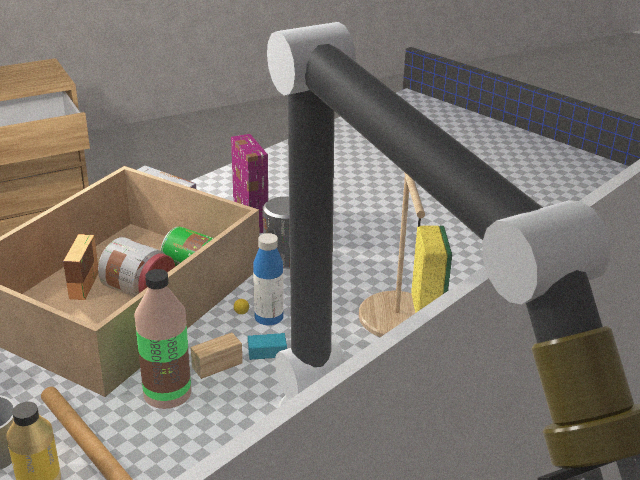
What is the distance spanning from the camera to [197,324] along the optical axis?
4.765ft

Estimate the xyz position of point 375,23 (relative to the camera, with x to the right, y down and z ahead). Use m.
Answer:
(0.277, -1.081, 4.483)

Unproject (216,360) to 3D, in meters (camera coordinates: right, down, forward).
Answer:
(-0.154, 0.179, 1.337)

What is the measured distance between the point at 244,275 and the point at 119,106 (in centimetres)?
270.4

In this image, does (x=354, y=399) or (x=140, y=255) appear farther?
(x=140, y=255)

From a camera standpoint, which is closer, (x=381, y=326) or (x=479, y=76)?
(x=381, y=326)

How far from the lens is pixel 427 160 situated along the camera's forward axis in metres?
0.804

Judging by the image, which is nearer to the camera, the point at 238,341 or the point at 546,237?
the point at 546,237

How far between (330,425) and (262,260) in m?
0.465

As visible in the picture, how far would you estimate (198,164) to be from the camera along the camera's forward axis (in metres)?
3.780

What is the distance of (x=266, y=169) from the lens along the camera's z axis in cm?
163.0

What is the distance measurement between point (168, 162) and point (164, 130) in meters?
0.323

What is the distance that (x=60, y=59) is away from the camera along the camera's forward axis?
3.829m

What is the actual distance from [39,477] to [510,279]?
702 millimetres

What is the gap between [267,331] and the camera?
1.440 m

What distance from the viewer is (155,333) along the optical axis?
121.1 centimetres

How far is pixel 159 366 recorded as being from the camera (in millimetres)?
1241
